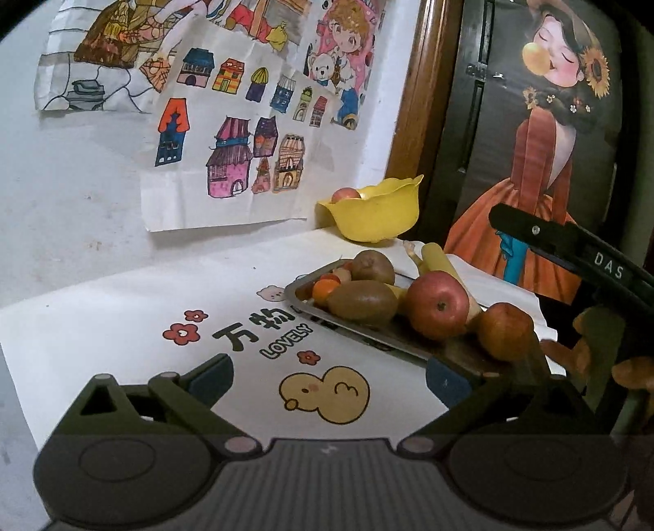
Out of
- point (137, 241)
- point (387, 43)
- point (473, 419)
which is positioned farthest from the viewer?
point (387, 43)

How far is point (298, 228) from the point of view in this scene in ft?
1.889

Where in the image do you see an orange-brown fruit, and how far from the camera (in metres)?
(505, 331), 0.269 metres

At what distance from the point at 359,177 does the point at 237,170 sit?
437mm

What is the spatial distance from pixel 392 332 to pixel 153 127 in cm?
33.0

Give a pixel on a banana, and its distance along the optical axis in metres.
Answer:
(440, 259), 0.360 metres

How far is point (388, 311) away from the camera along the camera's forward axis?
0.287m

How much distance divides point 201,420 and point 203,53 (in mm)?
367

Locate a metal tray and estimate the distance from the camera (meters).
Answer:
(370,333), 0.269 meters

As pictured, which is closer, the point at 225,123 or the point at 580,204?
the point at 225,123

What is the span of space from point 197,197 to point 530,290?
3.490 ft

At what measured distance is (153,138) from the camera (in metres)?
0.257

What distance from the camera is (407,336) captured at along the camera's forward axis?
29.2 centimetres

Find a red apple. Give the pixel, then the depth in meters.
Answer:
(438, 304), 0.282 meters

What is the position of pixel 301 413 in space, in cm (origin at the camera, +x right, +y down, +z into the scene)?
(-1.8, 8.4, 18.3)

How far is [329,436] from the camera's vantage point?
170 mm

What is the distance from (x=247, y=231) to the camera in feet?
1.474

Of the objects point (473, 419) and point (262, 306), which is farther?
point (262, 306)

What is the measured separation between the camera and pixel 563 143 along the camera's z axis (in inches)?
28.10

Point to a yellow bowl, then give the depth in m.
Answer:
(374, 213), 0.530 m

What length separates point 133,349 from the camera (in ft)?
0.621

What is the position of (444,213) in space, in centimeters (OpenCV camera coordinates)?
(36.9, -22.2, 90.7)
